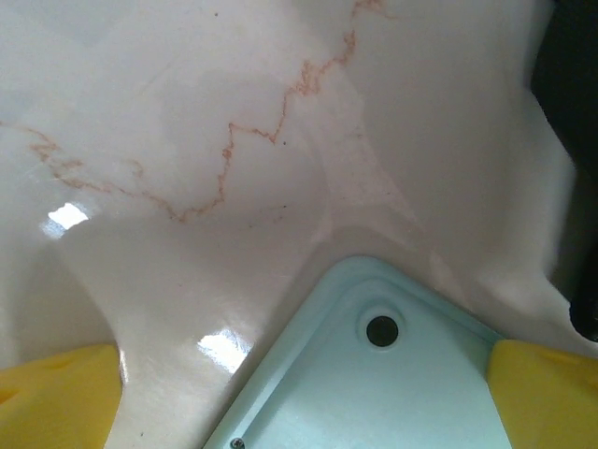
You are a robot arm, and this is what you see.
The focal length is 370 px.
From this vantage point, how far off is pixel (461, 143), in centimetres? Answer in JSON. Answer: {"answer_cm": 9.0}
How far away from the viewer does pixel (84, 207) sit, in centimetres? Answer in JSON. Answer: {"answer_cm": 7.9}
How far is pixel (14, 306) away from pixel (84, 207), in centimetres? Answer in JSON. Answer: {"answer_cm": 2.8}
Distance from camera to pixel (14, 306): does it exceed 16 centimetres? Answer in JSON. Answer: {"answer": false}
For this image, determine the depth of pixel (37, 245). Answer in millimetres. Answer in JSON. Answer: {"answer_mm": 79}
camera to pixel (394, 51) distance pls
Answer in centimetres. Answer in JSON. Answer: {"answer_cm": 8.2}
